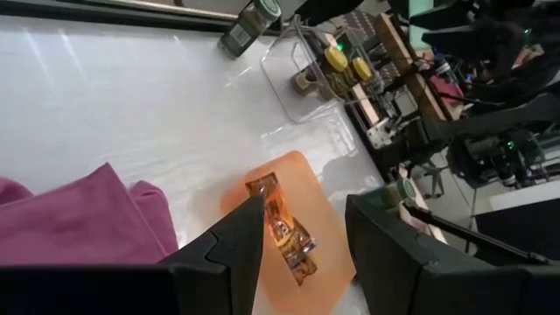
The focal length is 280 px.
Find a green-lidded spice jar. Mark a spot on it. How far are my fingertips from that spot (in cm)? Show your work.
Where the fingertips would meet: at (308, 209), depth: about 11.0 cm
Green-lidded spice jar: at (397, 192), depth: about 50.8 cm
Ahead = object depth - fingertip depth = 50.8 - 11.0 = 39.8 cm
Right of the fingertips: about 19.8 cm
Down from the fingertips: about 4.0 cm
Straight-line distance = sqrt(ahead^2 + right^2 + down^2) = sqrt(39.8^2 + 19.8^2 + 4.0^2) = 44.6 cm
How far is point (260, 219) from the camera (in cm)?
8.5
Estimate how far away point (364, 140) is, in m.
0.700
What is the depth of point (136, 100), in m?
0.333
